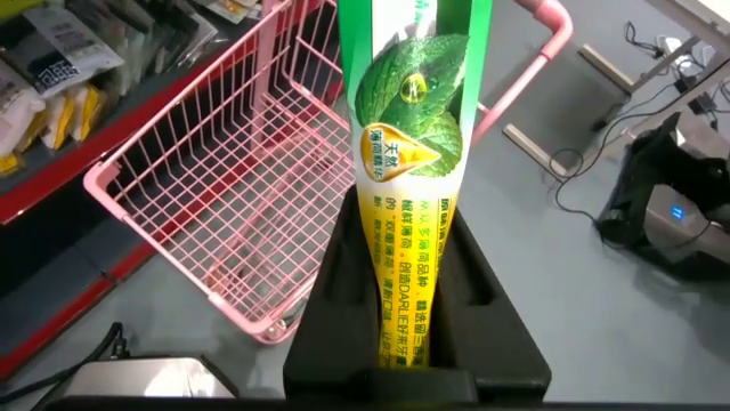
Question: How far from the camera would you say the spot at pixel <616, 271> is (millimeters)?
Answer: 1434

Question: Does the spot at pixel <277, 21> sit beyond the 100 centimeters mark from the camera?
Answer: No.

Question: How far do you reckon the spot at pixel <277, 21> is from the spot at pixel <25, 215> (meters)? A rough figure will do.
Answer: 0.61

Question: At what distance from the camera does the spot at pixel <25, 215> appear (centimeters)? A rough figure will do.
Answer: 72

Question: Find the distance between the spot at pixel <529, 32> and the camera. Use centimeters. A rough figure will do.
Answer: 181

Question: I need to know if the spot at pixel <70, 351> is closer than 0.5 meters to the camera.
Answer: No.

